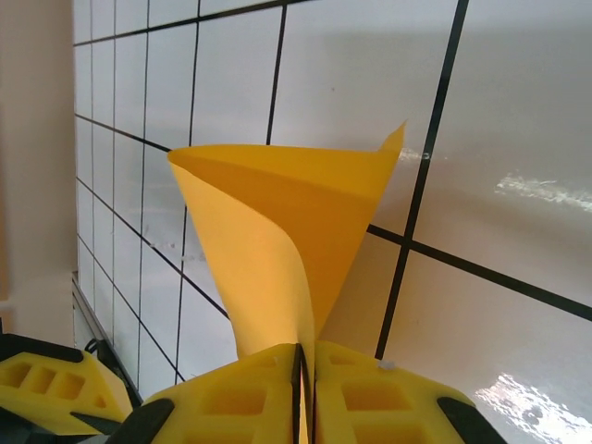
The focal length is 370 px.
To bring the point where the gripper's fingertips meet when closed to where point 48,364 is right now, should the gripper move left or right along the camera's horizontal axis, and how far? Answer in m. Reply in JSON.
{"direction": "left", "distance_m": 0.112}

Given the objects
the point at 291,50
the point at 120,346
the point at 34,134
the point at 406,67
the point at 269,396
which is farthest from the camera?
the point at 34,134

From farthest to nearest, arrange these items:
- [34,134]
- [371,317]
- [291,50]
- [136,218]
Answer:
1. [34,134]
2. [136,218]
3. [291,50]
4. [371,317]

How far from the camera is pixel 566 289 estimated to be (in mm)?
110

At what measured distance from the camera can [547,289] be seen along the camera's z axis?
114 mm

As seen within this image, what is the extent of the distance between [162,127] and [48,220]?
438 mm

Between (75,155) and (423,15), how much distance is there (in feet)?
2.030

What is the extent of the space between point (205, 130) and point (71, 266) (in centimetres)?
56.1

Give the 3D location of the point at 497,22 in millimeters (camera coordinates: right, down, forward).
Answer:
(66, -66, 118)

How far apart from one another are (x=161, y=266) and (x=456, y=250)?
0.290 meters

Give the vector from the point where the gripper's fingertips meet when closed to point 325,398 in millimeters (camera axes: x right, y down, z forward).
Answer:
(3, -5, -31)

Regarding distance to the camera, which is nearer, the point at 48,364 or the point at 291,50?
the point at 48,364

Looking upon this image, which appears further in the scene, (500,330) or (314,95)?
(314,95)

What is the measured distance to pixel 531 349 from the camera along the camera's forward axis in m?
0.118

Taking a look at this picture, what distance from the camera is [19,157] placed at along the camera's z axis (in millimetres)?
571

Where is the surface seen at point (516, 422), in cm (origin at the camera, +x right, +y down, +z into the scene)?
(7.5, 6.7, 12.3)

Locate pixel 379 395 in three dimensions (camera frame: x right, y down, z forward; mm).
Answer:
(16, 32, 69)

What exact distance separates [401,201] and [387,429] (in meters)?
0.106

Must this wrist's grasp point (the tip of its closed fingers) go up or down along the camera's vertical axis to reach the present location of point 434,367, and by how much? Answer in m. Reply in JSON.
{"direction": "down", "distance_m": 0.022}

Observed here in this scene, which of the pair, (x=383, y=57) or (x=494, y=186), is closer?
(x=494, y=186)

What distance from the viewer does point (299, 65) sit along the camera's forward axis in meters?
0.187

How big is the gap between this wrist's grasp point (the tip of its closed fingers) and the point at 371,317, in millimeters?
81

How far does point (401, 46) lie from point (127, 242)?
1.244 feet

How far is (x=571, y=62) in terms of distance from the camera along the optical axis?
0.104 m

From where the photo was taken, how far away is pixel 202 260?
0.938 ft

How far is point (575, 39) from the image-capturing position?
103mm

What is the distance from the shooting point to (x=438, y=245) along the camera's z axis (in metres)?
0.139
